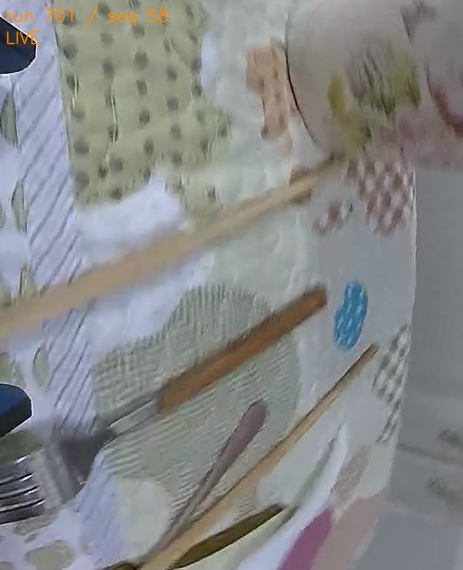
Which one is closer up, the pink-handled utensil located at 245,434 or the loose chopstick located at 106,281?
The loose chopstick.
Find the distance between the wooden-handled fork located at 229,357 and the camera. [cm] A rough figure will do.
About 20 centimetres.
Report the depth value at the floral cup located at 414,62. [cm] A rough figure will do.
About 16 centimetres.
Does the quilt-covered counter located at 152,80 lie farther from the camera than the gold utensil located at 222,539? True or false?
False.
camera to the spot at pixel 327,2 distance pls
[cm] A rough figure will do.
About 19 centimetres.
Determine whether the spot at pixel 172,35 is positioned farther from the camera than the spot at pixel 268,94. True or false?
False.
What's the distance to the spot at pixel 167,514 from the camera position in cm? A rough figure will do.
About 19 centimetres.
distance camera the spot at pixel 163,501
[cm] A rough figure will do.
About 19 centimetres.
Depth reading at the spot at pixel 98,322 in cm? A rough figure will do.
About 15 centimetres.
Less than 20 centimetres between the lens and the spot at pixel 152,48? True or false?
True.
